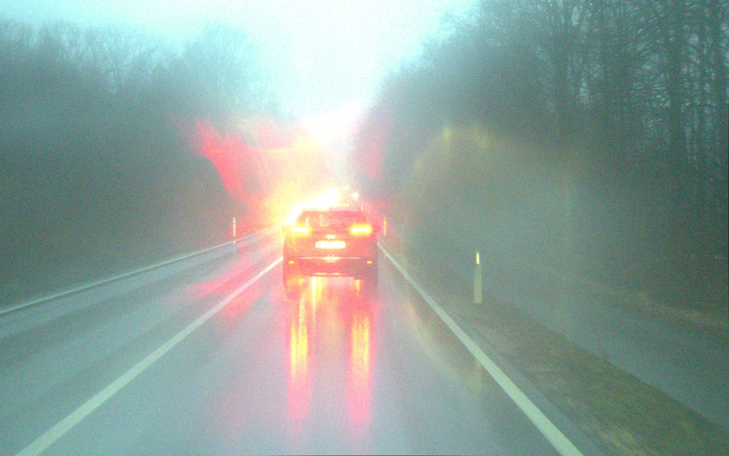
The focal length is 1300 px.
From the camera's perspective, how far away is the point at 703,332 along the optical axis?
18353mm

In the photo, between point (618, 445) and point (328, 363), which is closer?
point (618, 445)

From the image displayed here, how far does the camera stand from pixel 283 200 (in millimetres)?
22700

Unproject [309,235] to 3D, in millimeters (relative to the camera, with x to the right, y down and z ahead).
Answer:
(-917, 205, 22738)

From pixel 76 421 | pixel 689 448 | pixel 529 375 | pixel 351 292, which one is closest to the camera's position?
pixel 689 448

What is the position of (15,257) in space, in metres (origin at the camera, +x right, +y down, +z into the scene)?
(-5.63, 0.55, 21.13)

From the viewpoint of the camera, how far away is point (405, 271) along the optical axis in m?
22.7

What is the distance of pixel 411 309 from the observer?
22708mm

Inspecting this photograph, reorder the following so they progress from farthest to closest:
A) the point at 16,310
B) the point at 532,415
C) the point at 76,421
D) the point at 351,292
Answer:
1. the point at 351,292
2. the point at 16,310
3. the point at 532,415
4. the point at 76,421

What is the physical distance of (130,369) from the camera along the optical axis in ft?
37.7

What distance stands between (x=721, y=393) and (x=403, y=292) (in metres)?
11.3

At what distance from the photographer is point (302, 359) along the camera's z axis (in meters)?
22.7

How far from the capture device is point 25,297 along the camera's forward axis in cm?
2122

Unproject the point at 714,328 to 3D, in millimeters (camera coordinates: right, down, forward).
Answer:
(5018, 1488, 18528)

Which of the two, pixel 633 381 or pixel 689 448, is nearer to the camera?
pixel 689 448

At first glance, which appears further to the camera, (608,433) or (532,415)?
(532,415)

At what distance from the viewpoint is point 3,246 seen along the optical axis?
21.1 meters

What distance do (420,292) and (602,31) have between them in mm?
16439

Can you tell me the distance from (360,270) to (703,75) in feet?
42.6

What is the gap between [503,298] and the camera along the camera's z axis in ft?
69.2

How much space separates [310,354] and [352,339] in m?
0.78

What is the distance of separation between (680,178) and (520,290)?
2645 cm

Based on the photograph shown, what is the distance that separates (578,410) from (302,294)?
42.3ft
